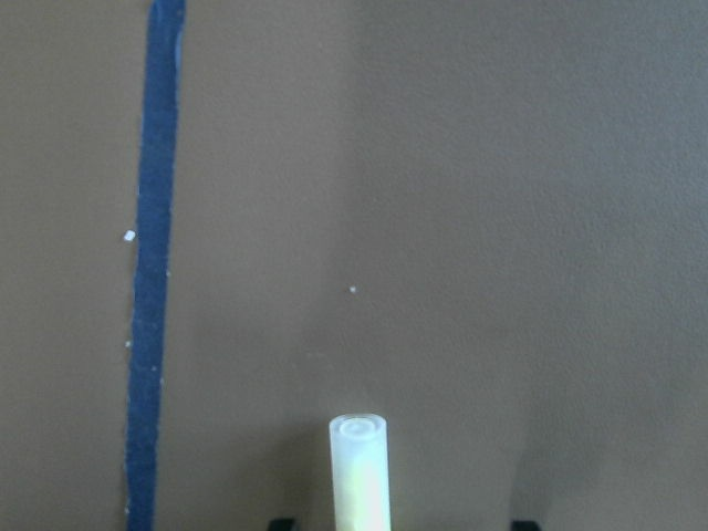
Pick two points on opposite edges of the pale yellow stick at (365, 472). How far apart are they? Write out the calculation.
Physical size ≈ 1.6 cm
Opposite edges: (332, 474), (388, 471)
Size in the image = √((388 - 332)² + (474 - 471)²) = 56 px
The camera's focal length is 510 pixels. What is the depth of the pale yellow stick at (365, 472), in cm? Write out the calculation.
Distance from the camera = focal length × physical size / size in the image = 510 × 1.6 / 56 = 14.6 cm
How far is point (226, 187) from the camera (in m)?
0.141
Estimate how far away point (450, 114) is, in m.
0.135
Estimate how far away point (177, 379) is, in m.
0.150
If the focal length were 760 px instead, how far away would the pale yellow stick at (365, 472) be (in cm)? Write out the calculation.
Distance from the camera = focal length × physical size / size in the image = 760 × 1.6 / 56 = 21.7 cm
